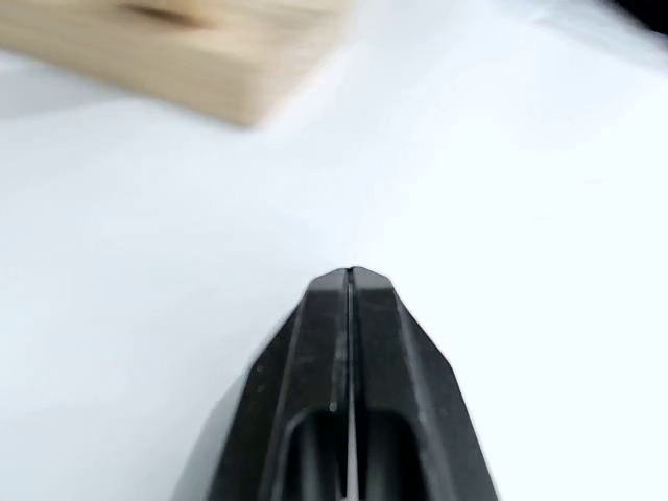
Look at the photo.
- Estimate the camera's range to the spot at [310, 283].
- approx. 8.0 centimeters
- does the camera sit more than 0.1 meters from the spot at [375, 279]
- nope
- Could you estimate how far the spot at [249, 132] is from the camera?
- approx. 14.3 centimeters
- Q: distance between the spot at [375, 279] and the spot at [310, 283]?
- approx. 1.6 centimeters
